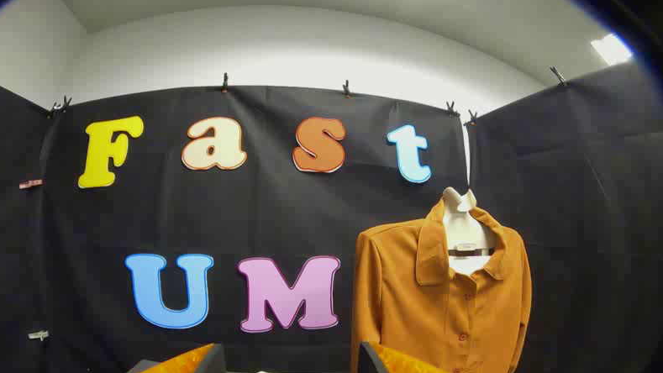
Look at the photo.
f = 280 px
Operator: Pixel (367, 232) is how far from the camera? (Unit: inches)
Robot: approx. 18.8 in
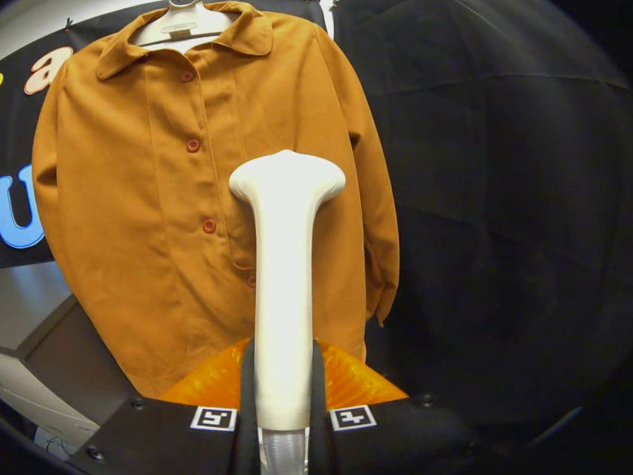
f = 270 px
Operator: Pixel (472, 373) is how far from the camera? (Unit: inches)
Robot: approx. 20.7 in
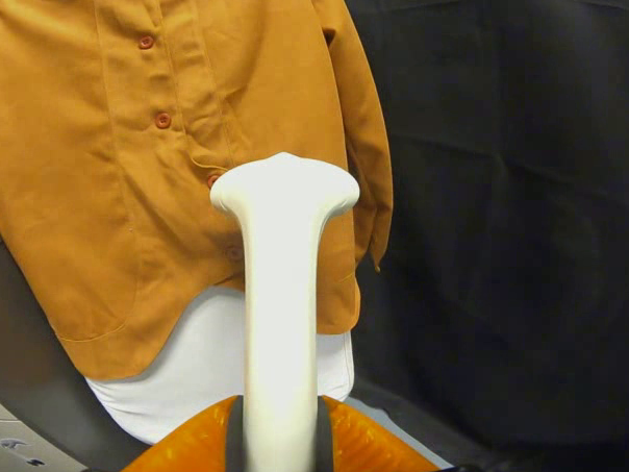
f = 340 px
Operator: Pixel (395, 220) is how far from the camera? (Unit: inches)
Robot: approx. 32.0 in
